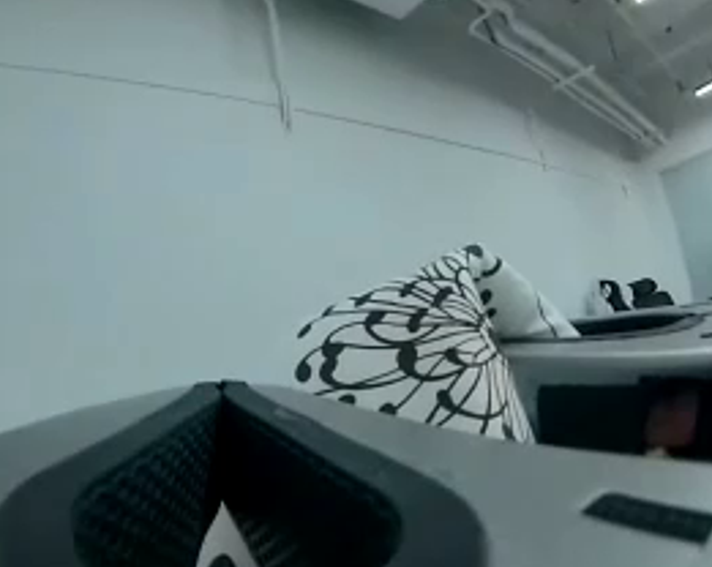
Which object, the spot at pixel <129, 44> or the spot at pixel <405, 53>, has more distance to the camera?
the spot at pixel <405, 53>

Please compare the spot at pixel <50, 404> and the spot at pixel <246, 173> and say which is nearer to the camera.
the spot at pixel <50, 404>

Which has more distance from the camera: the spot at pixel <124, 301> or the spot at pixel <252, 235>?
the spot at pixel <252, 235>

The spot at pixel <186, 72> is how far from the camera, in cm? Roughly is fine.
around 135 centimetres

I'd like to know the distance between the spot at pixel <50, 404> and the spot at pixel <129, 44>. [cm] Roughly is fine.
around 129 centimetres

